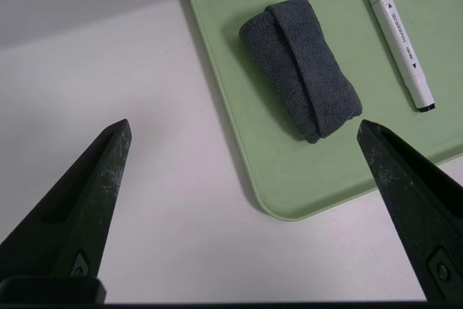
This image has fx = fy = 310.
Query: How wide is the towel at (301, 66), for grasping purposes?
A: 0.098 m B: 0.057 m
Result: B
Query: What's the overall length of the towel at (301, 66)?
A: 0.115 m B: 0.214 m C: 0.061 m D: 0.033 m
Result: A
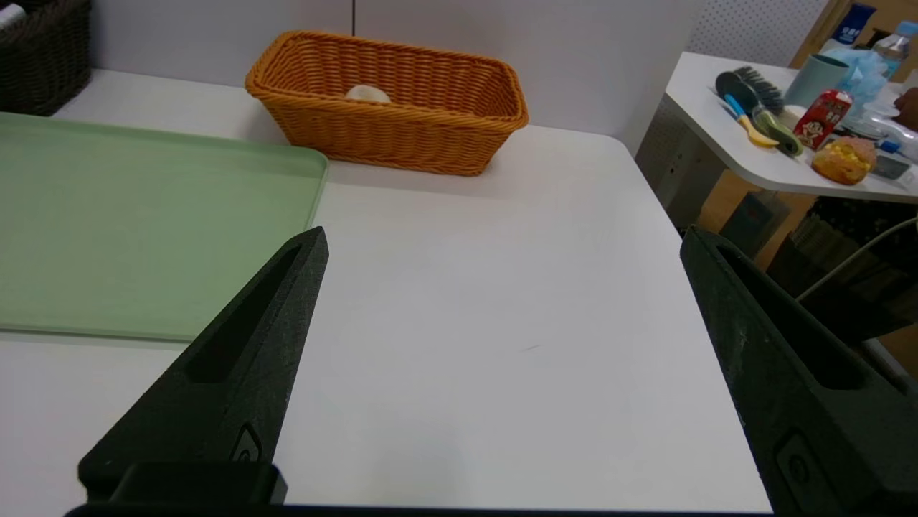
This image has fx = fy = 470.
Query: What's the overall length of the orange basket at (401, 129)?
A: 0.279 m B: 0.134 m
Result: A
